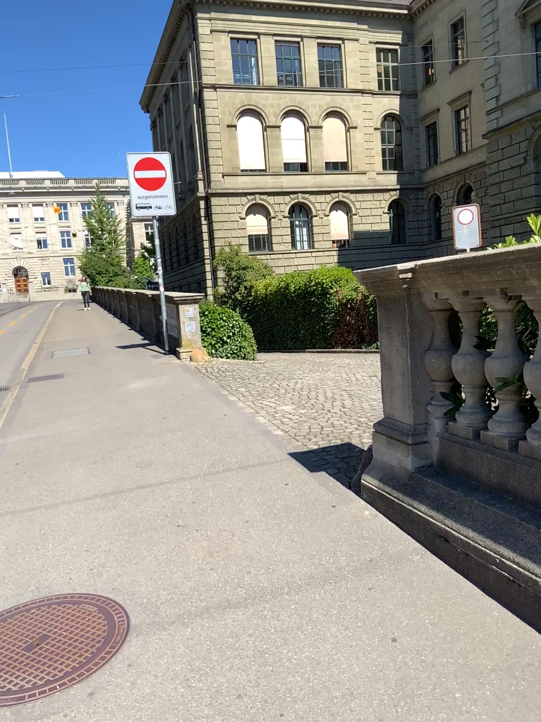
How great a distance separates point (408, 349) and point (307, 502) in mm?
1090

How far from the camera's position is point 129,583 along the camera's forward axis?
280 cm

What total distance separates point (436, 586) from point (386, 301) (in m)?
1.51

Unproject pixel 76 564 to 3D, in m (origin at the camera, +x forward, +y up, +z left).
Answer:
(3.04, -1.04, 0.99)

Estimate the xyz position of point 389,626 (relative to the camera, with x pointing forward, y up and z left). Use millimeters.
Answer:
(2336, -1041, -457)

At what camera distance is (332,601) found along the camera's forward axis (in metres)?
2.53

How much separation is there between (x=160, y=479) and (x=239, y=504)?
0.81 meters

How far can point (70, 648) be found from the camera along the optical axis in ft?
7.59

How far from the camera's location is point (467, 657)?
6.97 feet

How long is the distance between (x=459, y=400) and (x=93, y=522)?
2.22m

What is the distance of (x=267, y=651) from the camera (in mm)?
2229

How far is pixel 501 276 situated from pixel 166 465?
2813 mm

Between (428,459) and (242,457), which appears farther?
(242,457)

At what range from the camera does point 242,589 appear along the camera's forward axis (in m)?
2.66

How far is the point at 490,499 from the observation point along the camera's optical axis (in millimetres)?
2662

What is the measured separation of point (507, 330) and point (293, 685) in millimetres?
1708

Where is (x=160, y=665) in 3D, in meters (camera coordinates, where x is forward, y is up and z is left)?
(2.20, -1.13, 0.41)

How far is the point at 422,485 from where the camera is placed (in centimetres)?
305

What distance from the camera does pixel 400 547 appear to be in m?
2.95
